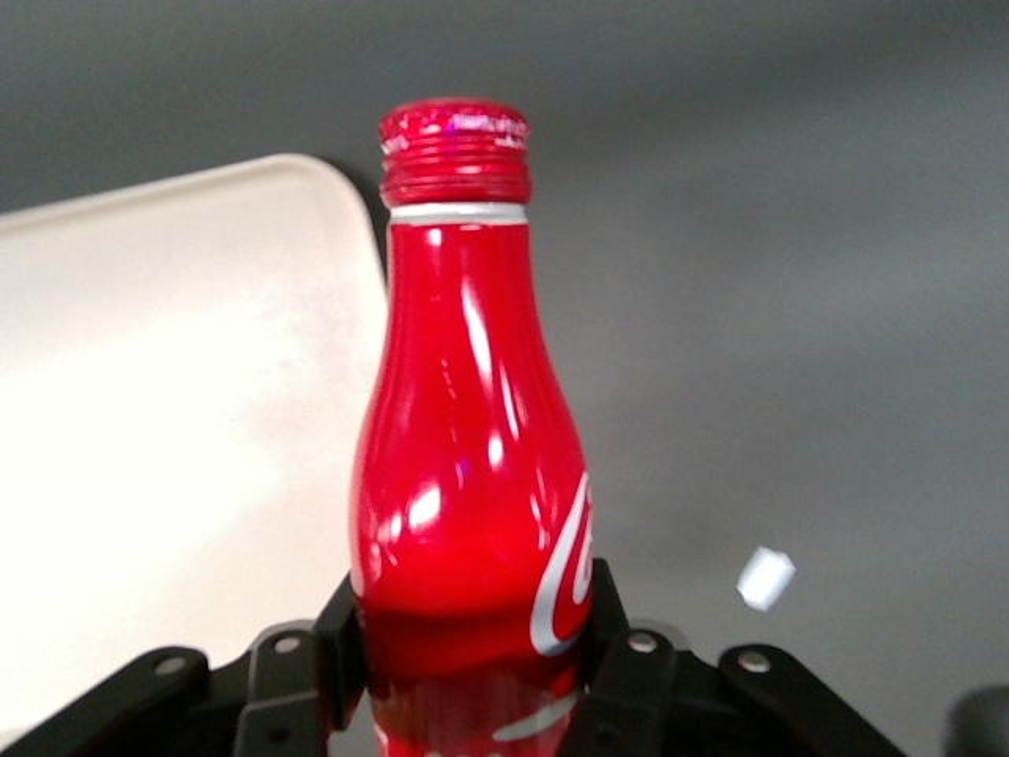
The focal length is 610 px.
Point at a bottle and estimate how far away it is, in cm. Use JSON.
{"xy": [470, 508], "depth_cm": 10.3}
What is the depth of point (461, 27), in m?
0.259
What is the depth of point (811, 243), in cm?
27.8
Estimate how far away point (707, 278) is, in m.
0.281
